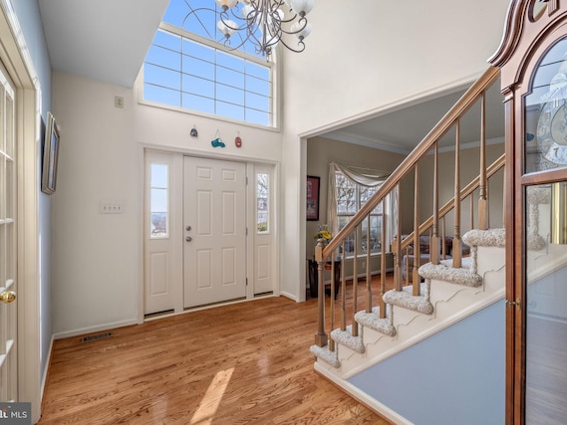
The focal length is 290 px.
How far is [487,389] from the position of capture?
1.38 metres

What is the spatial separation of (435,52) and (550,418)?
246cm

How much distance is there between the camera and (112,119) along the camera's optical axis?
301 cm

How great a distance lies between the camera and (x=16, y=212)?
5.40ft

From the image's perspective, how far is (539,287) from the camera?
94cm

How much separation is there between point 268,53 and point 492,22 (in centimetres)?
159

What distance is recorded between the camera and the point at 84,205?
113 inches

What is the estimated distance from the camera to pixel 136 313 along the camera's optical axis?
315 centimetres

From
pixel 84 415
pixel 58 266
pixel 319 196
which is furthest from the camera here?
pixel 319 196

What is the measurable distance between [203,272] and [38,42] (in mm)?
2670

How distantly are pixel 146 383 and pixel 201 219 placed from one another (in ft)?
6.34

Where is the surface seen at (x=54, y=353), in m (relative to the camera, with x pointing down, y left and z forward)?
(1.23, 1.99, 2.50)

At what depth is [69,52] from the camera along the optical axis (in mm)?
2424

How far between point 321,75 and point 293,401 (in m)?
3.34

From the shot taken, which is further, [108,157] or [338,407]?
[108,157]

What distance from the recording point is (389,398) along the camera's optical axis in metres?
1.79

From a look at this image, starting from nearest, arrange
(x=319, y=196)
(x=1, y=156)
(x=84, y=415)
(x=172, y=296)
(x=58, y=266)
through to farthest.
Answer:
(x=1, y=156)
(x=84, y=415)
(x=58, y=266)
(x=172, y=296)
(x=319, y=196)

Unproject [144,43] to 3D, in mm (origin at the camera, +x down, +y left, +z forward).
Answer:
(-1353, 1108, 2298)

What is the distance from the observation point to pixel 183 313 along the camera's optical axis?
3491 mm

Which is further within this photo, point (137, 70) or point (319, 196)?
point (319, 196)

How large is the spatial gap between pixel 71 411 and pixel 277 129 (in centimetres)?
358

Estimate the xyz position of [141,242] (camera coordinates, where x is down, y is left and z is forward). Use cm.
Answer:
(33, 158, 318)

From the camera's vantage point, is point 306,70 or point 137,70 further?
point 306,70
